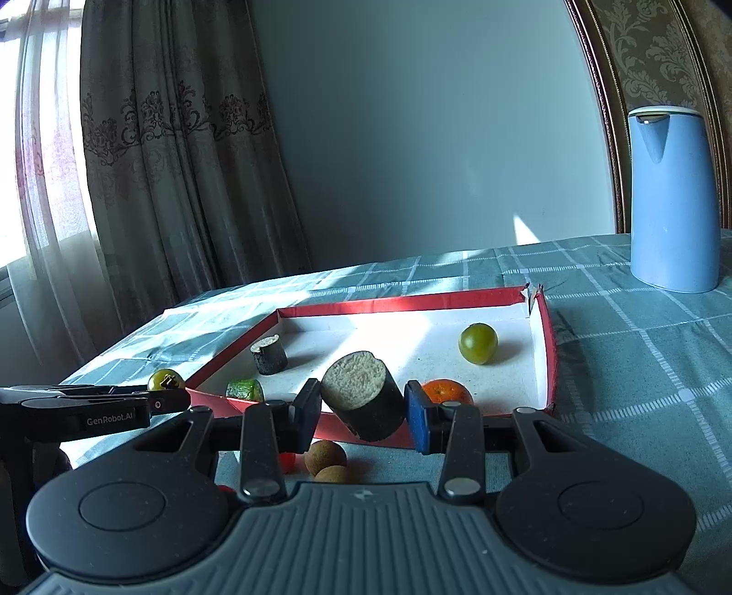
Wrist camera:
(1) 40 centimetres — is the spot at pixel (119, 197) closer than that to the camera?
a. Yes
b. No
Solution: b
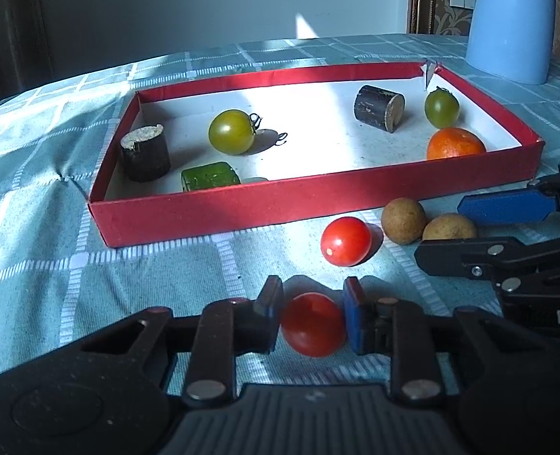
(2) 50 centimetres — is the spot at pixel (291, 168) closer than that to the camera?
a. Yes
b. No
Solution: a
